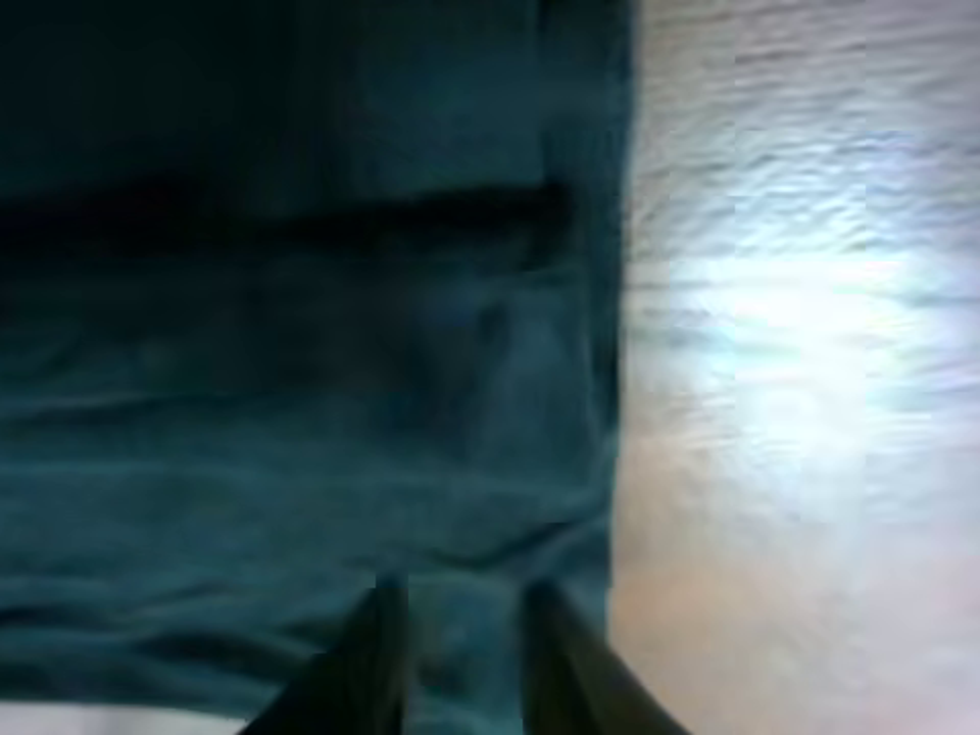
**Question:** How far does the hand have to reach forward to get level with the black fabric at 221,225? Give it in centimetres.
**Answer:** 3.9 cm

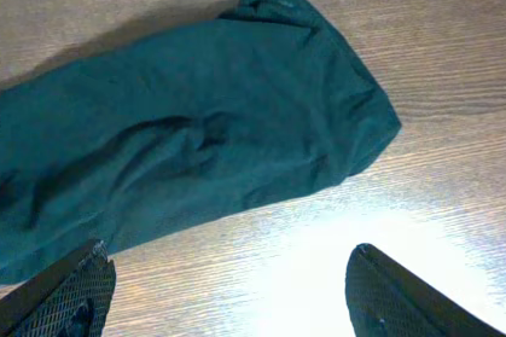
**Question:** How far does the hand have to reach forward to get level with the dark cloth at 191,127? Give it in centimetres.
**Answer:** 18.4 cm

